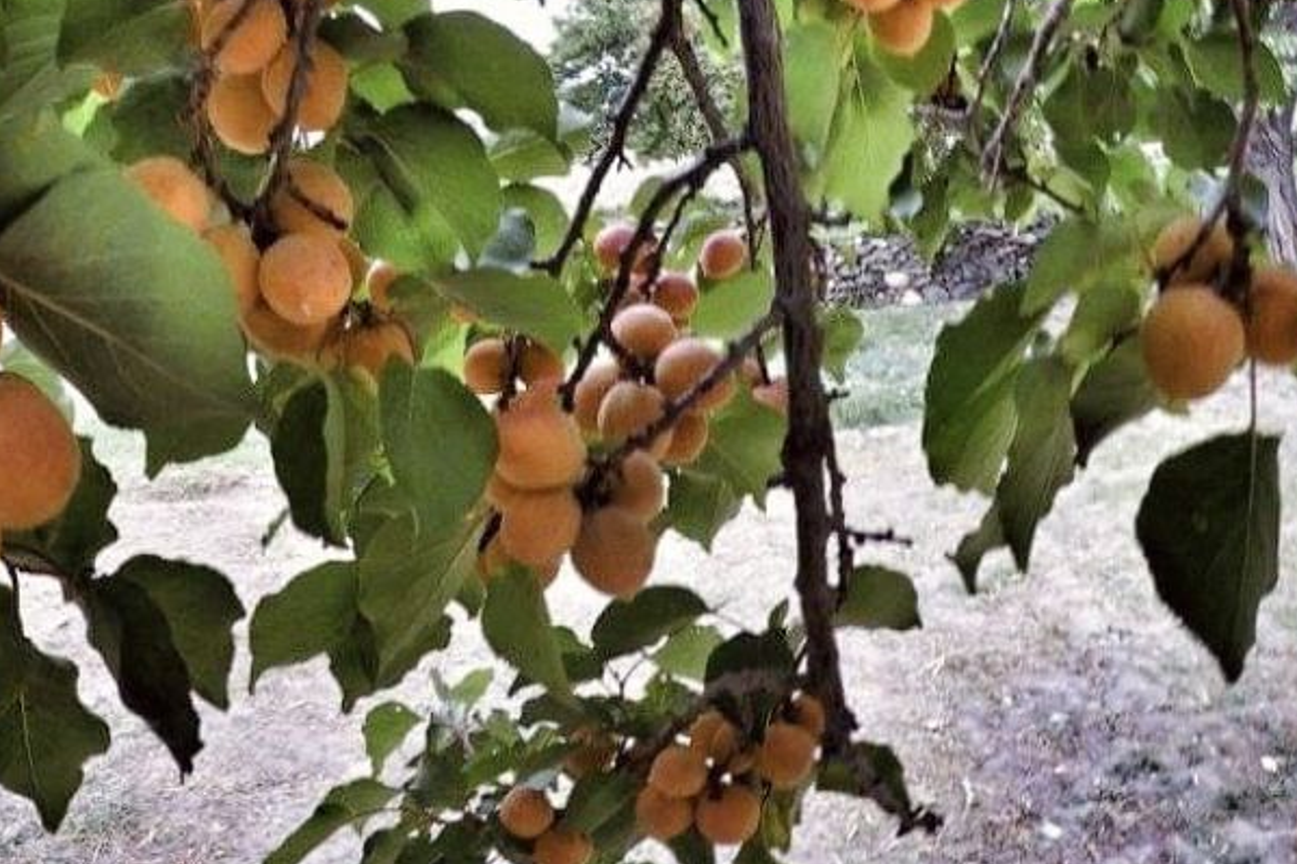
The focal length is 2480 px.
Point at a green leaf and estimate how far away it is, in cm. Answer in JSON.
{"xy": [128, 312], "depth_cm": 58.5}
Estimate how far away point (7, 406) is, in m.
0.571
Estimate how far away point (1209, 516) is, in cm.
73.4
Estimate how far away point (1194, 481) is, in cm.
73.9
